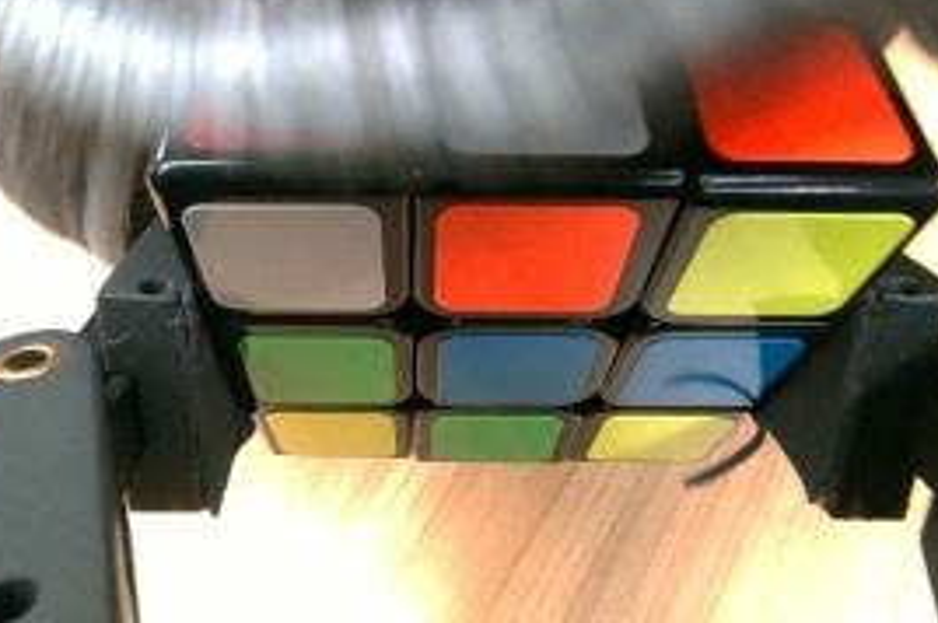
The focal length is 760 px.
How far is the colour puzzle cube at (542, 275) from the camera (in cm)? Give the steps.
Real size ≈ 7.1 cm
Endpoints: (211, 325), (924, 219)
Size in pixels = √((924 − 211)² + (325 − 219)²) = 721 px
Depth = focal length × real size ÷ size in pixels = 760 × 7.1 ÷ 721 = 7.5 cm
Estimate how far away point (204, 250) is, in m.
0.074
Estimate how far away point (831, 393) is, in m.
0.080
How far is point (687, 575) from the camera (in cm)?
14.8
